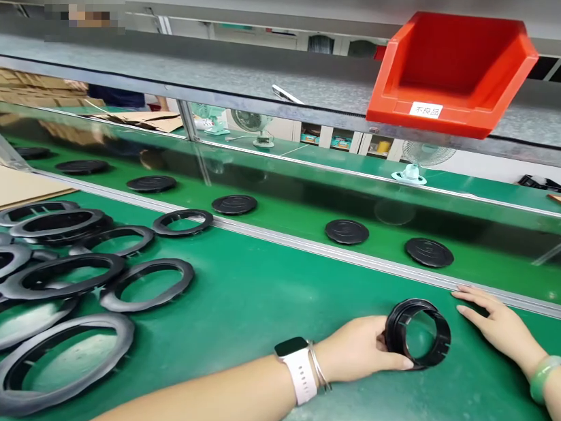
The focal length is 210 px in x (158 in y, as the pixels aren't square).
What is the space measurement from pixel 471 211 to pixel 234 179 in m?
1.35

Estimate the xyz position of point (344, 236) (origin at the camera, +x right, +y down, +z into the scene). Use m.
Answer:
(0.163, 0.090, 0.523)

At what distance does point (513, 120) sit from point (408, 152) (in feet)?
2.00

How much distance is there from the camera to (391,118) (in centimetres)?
24.2

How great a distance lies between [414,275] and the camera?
409 millimetres

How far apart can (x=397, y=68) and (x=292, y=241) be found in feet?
1.58

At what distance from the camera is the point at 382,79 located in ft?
0.75

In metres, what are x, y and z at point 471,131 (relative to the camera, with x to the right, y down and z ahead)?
(0.228, -0.129, 0.206)

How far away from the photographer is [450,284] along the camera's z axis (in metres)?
0.39

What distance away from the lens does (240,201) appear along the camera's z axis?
66.6 centimetres

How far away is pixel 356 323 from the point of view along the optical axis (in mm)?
290

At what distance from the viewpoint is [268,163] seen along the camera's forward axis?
1.39 meters

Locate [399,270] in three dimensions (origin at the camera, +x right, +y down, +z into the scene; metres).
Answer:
(0.256, 0.176, 0.418)

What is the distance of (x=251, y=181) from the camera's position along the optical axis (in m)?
1.37

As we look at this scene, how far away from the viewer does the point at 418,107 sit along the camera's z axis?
22.4 centimetres
